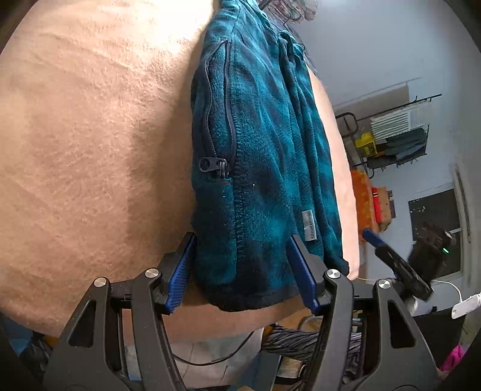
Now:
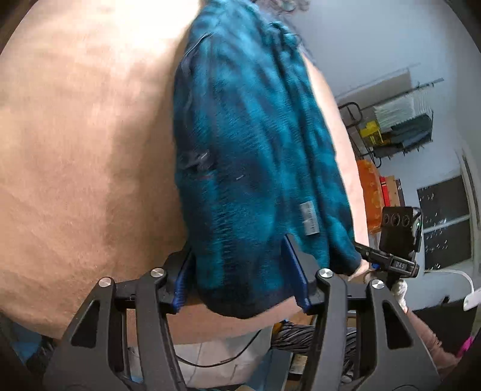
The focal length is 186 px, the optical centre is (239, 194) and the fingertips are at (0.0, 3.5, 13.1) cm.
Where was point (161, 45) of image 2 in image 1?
[177, 46]
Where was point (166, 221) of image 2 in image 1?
[180, 221]
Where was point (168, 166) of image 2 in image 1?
[183, 167]
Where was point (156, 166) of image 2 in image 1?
[171, 166]
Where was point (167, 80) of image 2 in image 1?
[183, 82]
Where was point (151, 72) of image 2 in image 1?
[167, 72]
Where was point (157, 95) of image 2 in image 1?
[173, 95]
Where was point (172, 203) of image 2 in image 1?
[186, 204]
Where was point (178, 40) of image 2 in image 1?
[194, 42]
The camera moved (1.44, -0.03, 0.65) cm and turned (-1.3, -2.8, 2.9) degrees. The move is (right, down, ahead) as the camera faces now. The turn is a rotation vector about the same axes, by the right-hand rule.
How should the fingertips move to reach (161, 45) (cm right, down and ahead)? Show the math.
Match in image 1: (177, 46)
Lens distortion: too large to triangulate
Depth ≈ 12.2 cm
Right of the camera ≈ -7.4 cm
Down from the camera ≈ -14.1 cm
Offset = (right, down, depth) - fingertips = (-7.4, -14.1, 12.2) - (0.0, 3.5, 13.1) = (-7.4, -17.6, -0.9) cm
Is that point where the fingertips would close? no
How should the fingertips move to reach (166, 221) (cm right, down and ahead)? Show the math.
Match in image 1: (180, 221)
Lens distortion: too large to triangulate
Depth ≈ 11.2 cm
Right of the camera ≈ -4.7 cm
Down from the camera ≈ 1.8 cm
Offset = (right, down, depth) - fingertips = (-4.7, 1.8, 11.2) - (0.0, 3.5, 13.1) = (-4.7, -1.7, -1.9) cm
Is that point where the fingertips would close? no
